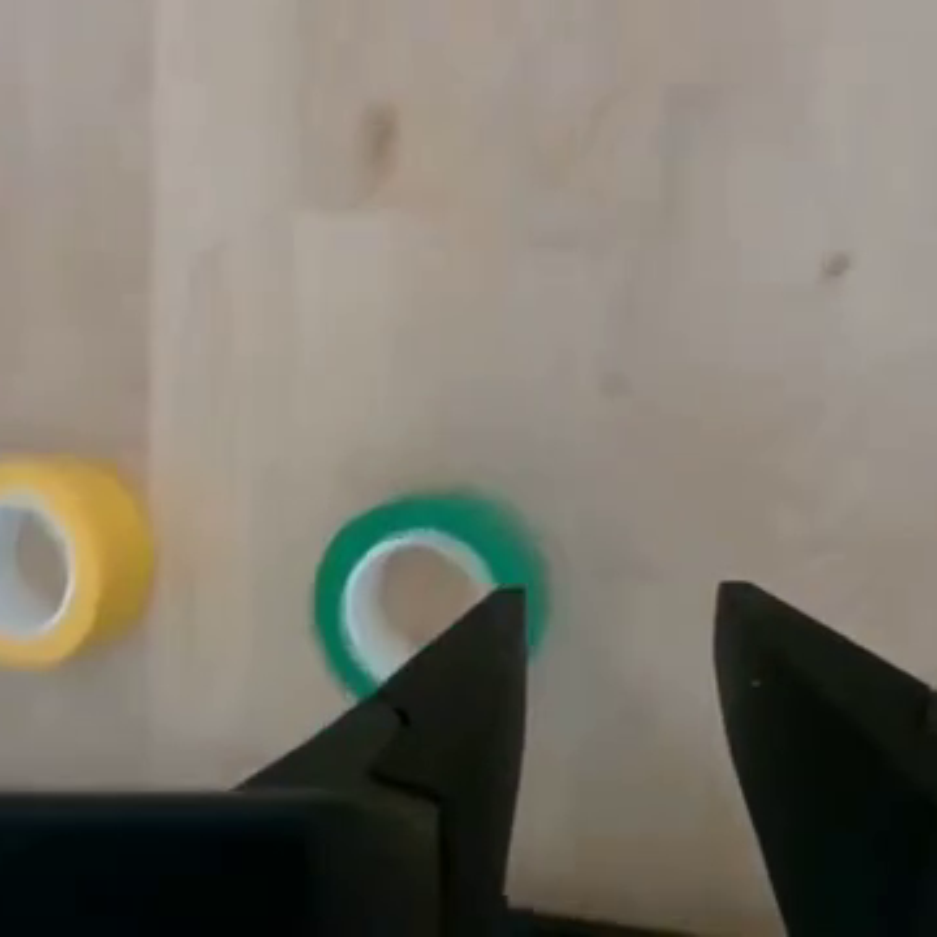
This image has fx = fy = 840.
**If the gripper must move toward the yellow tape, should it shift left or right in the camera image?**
left

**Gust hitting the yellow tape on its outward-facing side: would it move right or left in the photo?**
right

